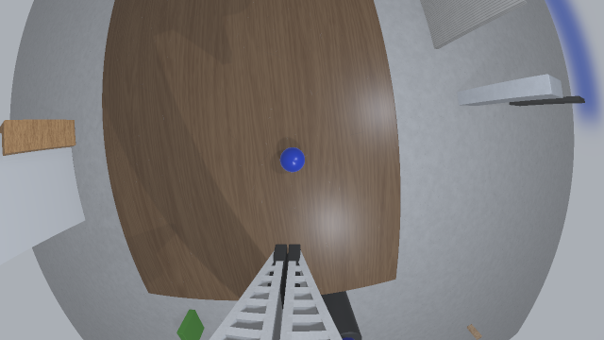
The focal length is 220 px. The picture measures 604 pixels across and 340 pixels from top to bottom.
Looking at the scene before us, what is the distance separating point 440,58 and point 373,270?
5.063 feet

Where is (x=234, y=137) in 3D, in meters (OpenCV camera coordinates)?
(-0.115, -0.055, 0.352)

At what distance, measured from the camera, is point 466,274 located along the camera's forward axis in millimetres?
1486

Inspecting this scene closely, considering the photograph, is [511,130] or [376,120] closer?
[376,120]

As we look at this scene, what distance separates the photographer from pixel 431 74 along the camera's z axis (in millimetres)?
1206

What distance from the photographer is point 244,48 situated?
32.9cm

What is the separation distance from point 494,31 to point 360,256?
240.0cm

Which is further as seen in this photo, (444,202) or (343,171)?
(444,202)

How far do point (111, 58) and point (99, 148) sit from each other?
145.7 centimetres

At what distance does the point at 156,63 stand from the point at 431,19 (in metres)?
1.674

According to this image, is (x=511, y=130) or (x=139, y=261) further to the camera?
(x=511, y=130)

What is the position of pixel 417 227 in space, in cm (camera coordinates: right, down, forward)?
(83.3, 41.1, 136.4)

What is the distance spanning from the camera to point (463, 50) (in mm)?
1181

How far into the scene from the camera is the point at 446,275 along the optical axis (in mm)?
1463

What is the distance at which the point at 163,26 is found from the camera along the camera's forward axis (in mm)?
309

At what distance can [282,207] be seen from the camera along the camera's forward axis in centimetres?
37.4

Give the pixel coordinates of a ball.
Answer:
(292,160)

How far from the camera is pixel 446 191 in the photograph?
1.336 m
